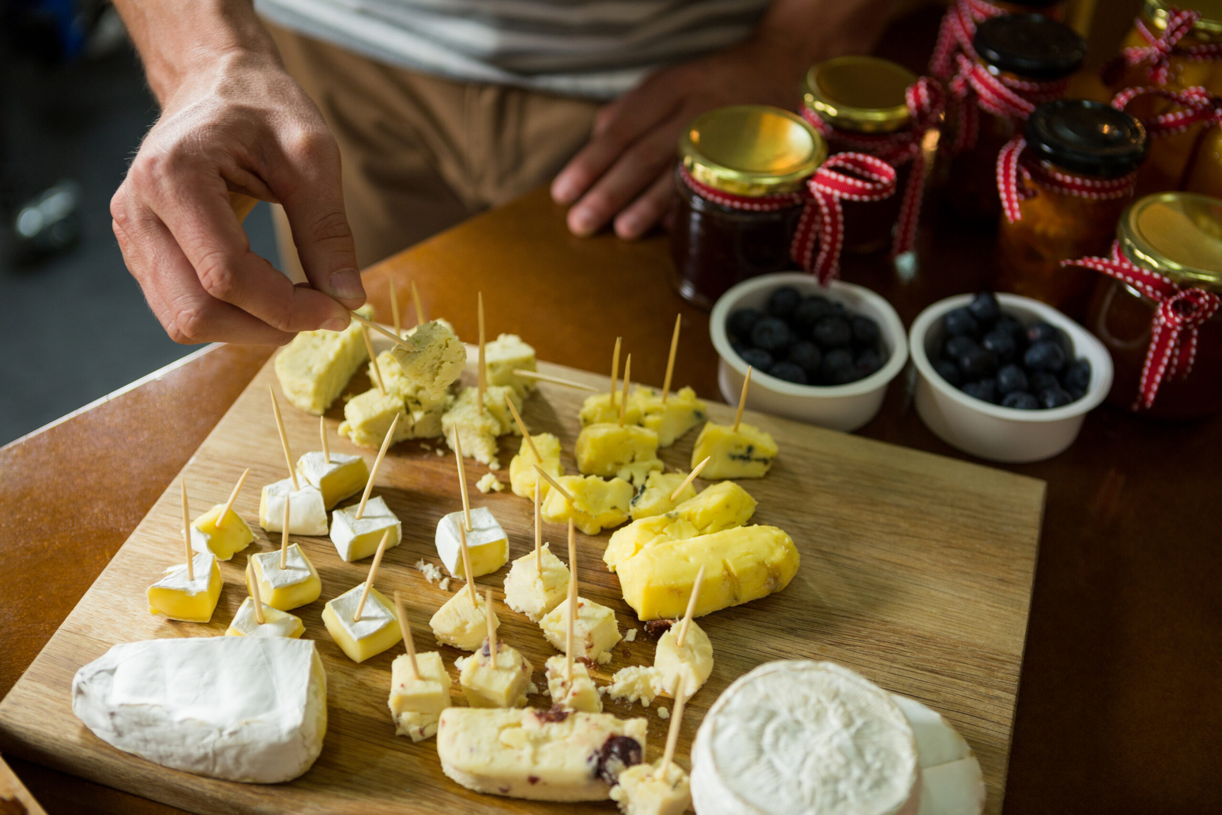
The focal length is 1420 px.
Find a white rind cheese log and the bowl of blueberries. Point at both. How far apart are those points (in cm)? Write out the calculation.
White rind cheese log: at (209, 705), depth ~ 52.7 cm
Bowl of blueberries: at (1005, 375), depth ~ 64.5 cm
Offset in the image plane ~ 35.0 cm
Depth offset = 64.5 - 52.7 = 11.8 cm
Straight-line distance = sqrt(offset in the image plane**2 + depth offset**2) = sqrt(35.0**2 + 11.8**2) = 36.9 cm
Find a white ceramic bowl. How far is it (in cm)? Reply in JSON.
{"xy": [997, 419], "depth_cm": 63.9}
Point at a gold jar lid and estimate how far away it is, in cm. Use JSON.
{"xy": [752, 149], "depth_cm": 68.0}
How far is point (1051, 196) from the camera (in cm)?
66.1
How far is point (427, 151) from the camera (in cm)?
85.3
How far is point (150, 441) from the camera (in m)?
0.646
